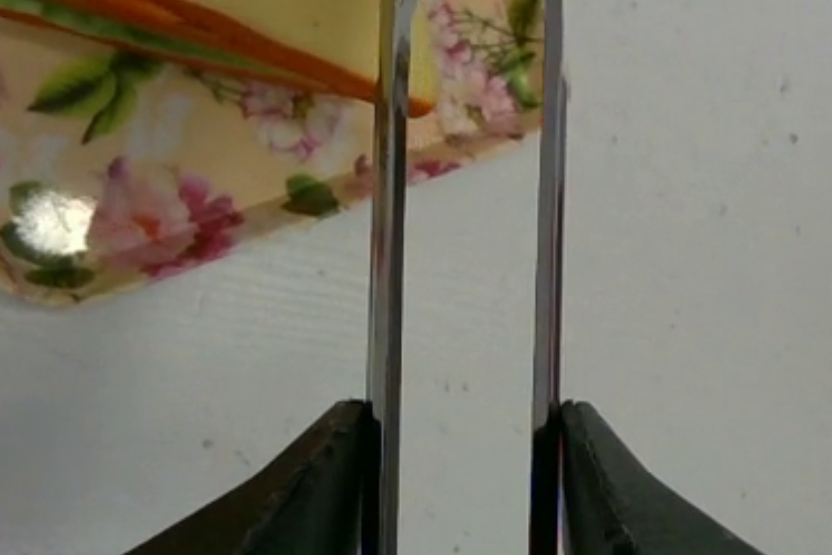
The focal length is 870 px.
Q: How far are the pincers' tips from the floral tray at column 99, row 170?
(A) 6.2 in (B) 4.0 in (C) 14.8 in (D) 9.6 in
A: (A) 6.2 in
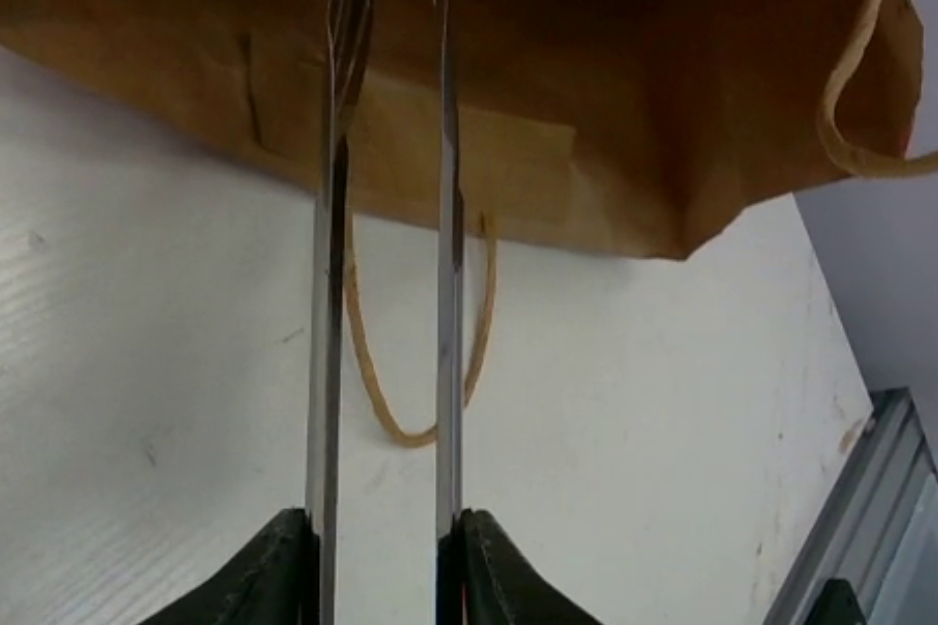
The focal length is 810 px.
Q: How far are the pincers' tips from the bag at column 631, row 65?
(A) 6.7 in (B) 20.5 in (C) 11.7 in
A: (C) 11.7 in
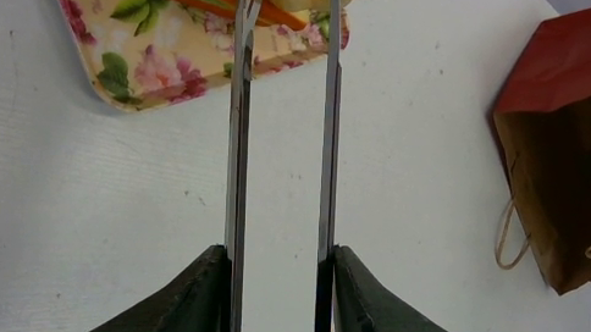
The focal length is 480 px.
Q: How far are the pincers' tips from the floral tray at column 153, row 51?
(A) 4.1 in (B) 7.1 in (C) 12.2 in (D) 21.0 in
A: (B) 7.1 in
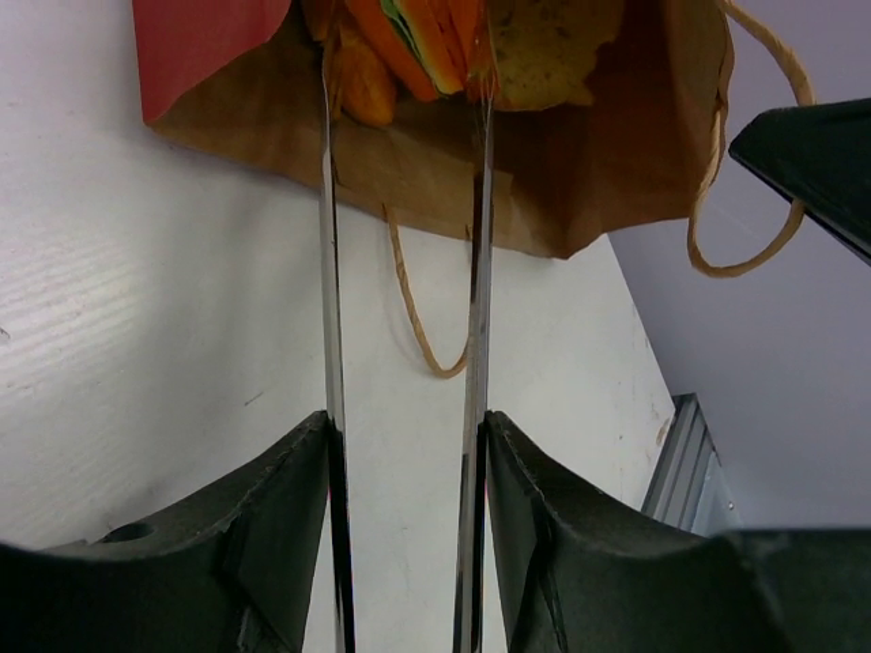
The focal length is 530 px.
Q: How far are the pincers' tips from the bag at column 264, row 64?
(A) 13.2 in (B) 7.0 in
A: (B) 7.0 in
